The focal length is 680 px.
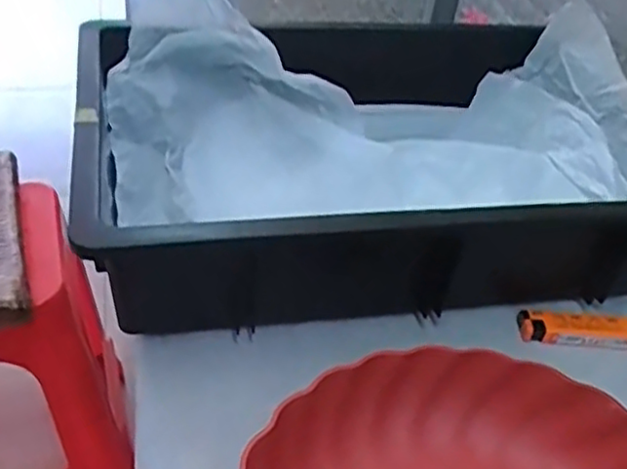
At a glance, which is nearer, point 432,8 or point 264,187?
point 264,187

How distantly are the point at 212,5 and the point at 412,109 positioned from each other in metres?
0.216

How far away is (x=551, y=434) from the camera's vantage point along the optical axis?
1.246 feet

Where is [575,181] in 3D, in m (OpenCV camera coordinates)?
(0.212, -0.041, 0.567)

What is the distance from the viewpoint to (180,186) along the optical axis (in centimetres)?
54.2

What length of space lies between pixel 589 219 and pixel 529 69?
283 mm

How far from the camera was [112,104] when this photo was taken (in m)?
0.555

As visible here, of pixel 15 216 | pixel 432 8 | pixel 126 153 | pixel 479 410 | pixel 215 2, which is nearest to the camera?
pixel 479 410

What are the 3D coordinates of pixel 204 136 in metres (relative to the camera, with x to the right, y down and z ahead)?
(-0.094, -0.084, 0.595)

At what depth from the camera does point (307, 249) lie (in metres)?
0.407

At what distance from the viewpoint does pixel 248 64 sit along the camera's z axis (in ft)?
2.055

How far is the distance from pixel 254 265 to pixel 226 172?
0.170m

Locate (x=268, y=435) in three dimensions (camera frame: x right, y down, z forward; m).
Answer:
(-0.022, 0.100, 0.331)

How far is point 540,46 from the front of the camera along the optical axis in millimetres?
685

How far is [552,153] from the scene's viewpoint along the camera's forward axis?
601 mm

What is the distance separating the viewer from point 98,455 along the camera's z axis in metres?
1.027

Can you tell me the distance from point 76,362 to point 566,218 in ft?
2.391

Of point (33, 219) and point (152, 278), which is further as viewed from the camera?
point (33, 219)

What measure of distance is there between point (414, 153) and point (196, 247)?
0.985ft

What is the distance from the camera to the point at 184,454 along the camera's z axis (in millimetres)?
362

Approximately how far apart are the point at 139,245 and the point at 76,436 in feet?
2.482

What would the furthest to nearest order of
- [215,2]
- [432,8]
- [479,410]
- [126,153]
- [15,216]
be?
[15,216], [432,8], [215,2], [126,153], [479,410]

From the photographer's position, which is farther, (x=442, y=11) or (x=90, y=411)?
(x=90, y=411)
